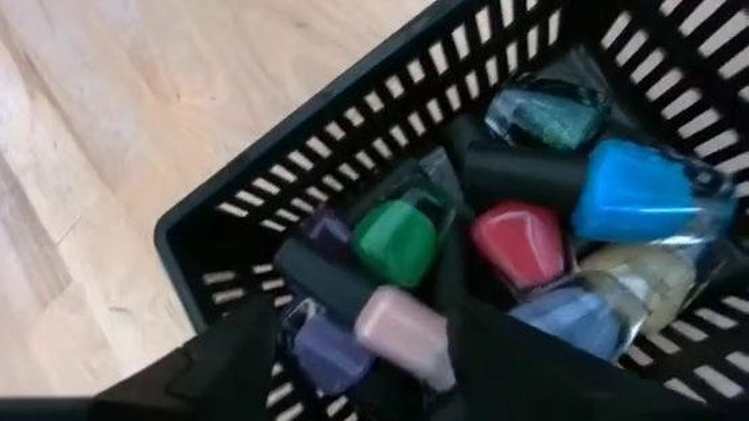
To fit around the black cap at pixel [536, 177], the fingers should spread 1.5 cm.
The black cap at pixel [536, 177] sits 11.9 cm from the camera.
